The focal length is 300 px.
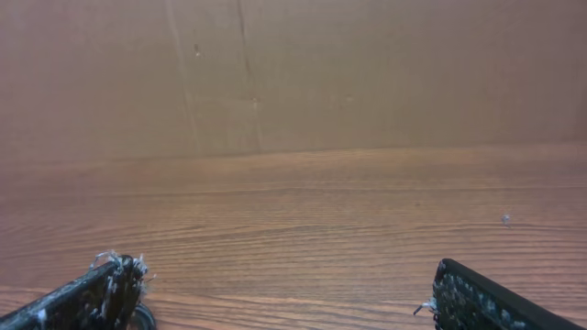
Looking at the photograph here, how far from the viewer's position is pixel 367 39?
525 mm

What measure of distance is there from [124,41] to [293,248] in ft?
1.734

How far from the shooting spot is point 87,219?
0.482 meters

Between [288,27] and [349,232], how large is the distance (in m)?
0.376

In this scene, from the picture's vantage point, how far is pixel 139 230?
439 mm

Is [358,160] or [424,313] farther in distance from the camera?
[358,160]

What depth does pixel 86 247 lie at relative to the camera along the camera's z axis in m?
0.417

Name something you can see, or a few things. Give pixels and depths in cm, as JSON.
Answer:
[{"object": "brown cardboard wall", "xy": [367, 73], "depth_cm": 54.9}]

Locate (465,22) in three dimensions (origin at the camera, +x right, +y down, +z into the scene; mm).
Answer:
(292, -235, 492)

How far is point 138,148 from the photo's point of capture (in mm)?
686

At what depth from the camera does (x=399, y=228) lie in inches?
14.95

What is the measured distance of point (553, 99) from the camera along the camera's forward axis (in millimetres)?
520

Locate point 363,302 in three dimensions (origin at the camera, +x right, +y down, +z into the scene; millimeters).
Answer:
(71, 136, 289)

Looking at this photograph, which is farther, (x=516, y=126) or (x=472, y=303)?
(x=516, y=126)

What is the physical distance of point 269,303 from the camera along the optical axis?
300mm

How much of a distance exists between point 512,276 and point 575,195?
0.206m

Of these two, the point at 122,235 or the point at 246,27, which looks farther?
the point at 246,27

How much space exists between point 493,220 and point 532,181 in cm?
13.2
